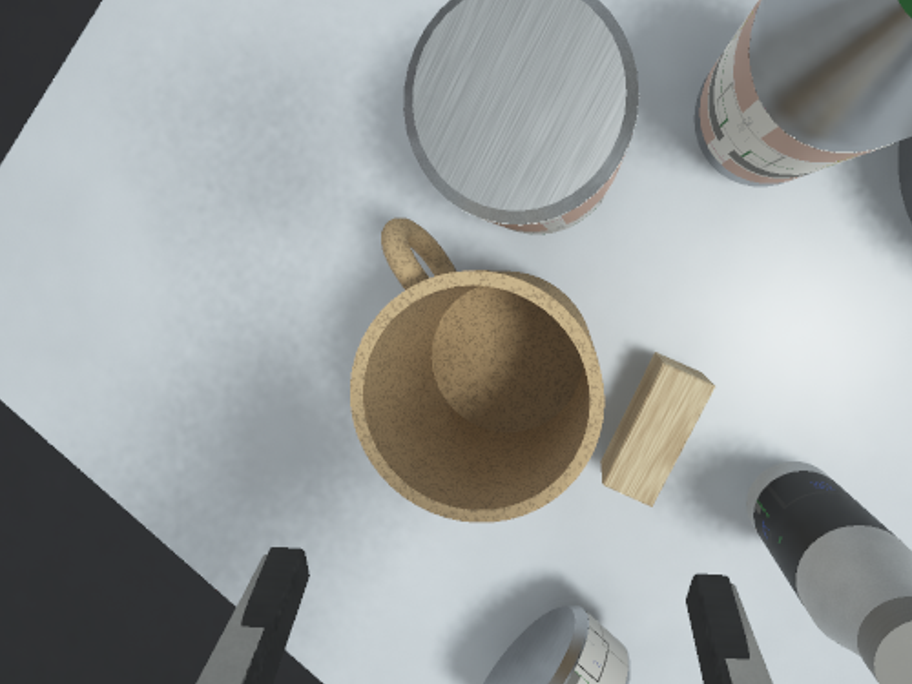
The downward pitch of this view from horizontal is 77°.
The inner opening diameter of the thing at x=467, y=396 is 8.0 cm.
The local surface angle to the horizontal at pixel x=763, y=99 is 90°.
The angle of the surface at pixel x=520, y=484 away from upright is 1°.
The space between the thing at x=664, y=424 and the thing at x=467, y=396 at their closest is 2.1 cm.
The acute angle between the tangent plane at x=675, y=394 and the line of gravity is 90°.
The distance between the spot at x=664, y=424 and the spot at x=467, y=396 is 10.0 cm.
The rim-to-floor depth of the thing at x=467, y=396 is 10.2 cm.
